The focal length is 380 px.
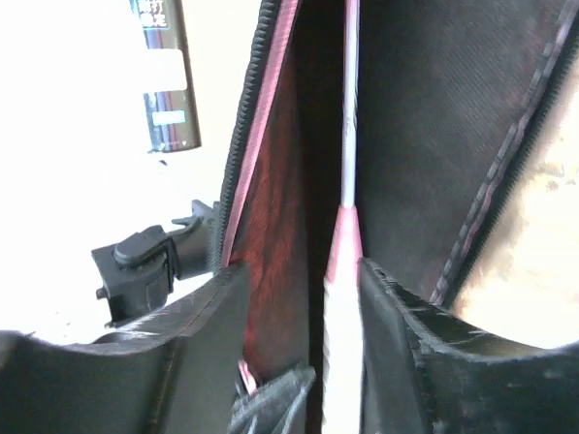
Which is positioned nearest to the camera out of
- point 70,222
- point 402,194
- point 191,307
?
point 191,307

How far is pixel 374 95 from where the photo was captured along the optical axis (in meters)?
0.190

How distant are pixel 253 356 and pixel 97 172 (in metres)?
0.570

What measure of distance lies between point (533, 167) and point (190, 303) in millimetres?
141

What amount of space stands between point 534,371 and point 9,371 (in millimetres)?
50

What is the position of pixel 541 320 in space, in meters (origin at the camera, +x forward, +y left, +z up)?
(0.160, -0.110, -0.045)

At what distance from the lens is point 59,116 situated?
598 mm

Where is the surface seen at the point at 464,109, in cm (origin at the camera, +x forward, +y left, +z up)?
(15.8, -7.4, 4.5)

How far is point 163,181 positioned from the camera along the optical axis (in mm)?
697

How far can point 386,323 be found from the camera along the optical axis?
0.301ft

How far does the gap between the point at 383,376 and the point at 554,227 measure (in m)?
0.105

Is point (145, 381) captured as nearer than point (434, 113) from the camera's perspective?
Yes

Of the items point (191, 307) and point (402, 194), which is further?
point (402, 194)

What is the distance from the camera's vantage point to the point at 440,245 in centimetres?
18.3

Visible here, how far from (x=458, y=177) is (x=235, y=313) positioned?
0.115m

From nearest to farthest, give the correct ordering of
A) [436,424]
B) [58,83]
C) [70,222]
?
[436,424], [58,83], [70,222]

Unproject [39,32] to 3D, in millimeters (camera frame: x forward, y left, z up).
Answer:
(556, 357, 264)

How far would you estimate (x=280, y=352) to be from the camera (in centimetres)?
19.8

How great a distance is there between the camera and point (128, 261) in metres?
0.377

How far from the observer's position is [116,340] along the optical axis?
70 millimetres

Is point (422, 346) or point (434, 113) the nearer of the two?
point (422, 346)

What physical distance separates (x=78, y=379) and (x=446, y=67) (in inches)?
6.60

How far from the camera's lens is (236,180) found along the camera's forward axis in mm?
128
